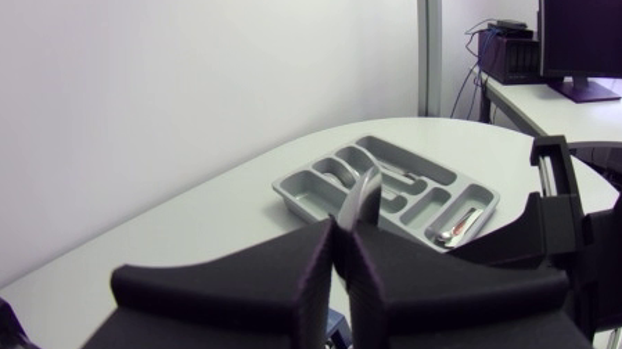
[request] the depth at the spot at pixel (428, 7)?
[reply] That's 29.5 inches.
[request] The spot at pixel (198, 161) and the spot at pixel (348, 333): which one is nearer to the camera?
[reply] The spot at pixel (348, 333) is in front.
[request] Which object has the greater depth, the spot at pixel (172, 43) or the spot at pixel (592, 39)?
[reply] The spot at pixel (592, 39) is farther.
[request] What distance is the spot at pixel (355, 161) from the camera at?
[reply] 28.1 inches from the camera.
